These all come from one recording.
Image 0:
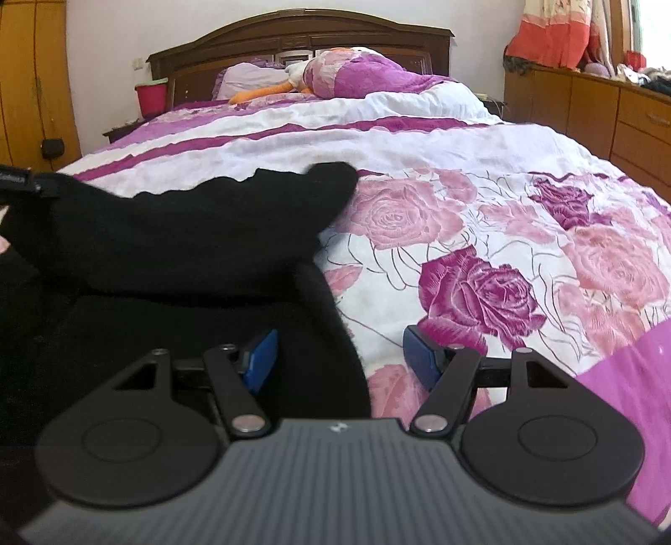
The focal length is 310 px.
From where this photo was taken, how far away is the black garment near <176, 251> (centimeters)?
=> 21.8
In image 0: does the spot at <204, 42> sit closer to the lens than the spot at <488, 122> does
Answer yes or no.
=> no
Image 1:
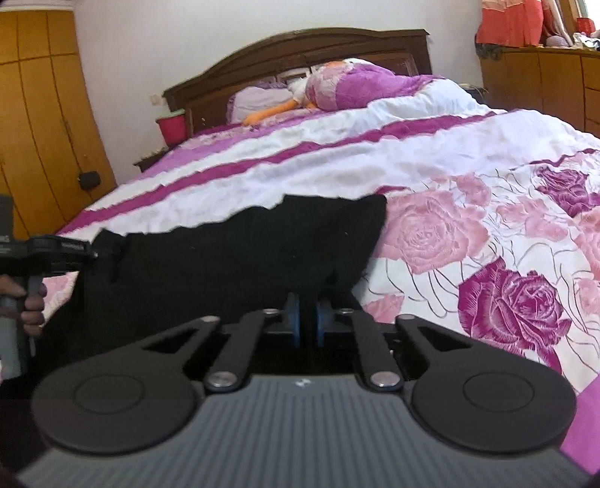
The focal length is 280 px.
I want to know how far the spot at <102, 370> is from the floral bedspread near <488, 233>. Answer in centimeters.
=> 26.6
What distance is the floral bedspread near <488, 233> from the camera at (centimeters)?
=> 20.7
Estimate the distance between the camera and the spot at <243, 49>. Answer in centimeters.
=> 178.2
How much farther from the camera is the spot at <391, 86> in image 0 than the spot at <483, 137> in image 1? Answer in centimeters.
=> 50.0
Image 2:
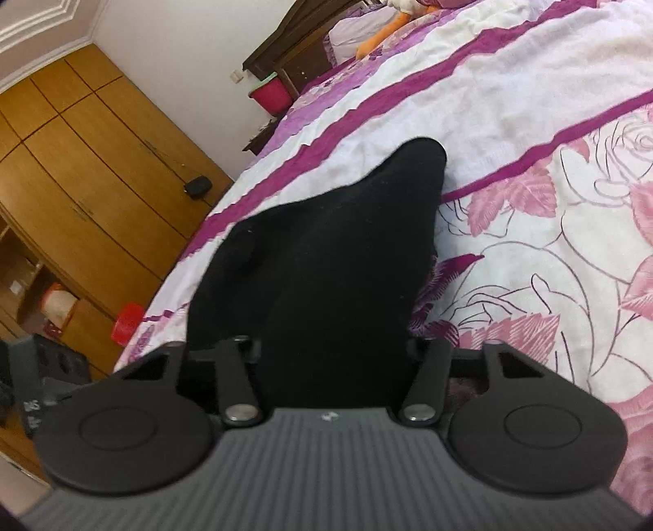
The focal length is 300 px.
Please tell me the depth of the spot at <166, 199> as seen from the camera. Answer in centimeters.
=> 210.0
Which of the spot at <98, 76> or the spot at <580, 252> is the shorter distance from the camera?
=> spot at <580, 252>
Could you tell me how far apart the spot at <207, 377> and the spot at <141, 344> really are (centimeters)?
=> 59.5
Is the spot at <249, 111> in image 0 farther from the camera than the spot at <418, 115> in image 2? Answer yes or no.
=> yes
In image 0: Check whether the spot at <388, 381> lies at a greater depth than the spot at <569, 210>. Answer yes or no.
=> no
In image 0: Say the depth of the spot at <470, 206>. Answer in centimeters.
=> 29.4
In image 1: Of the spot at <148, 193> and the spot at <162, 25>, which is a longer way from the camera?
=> spot at <162, 25>
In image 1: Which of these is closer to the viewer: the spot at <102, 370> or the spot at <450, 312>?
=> spot at <102, 370>
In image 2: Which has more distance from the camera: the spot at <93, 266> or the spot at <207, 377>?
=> spot at <93, 266>
